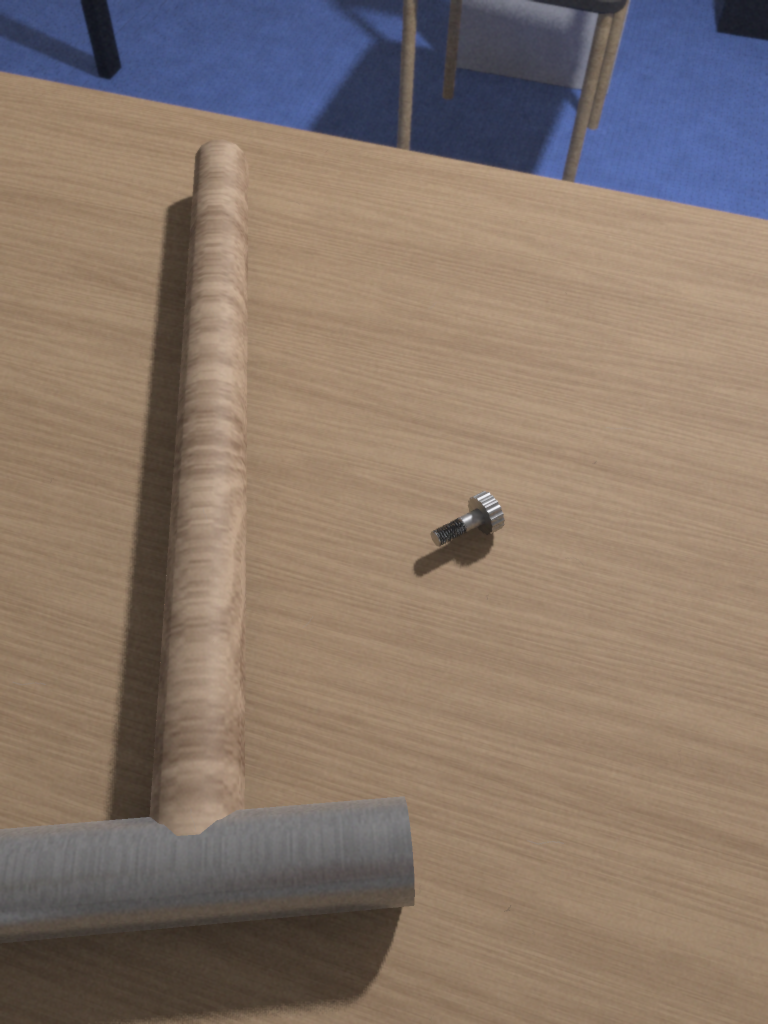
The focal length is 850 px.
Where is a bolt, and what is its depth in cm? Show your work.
Pixel: (476, 516)
Edge pixels: (432, 539), (499, 506)
Apparent size = sqrt((499 - 432)**2 + (539 - 506)**2) = 75 px
True size ~ 2.5 cm
Distance from the camera = focal length * true size / apparent size = 850 * 2.5 / 75 = 28.3 cm
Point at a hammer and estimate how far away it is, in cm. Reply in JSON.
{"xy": [203, 684], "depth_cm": 23.4}
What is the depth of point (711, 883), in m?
0.23
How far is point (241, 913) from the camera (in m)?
0.21
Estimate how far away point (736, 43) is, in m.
2.42
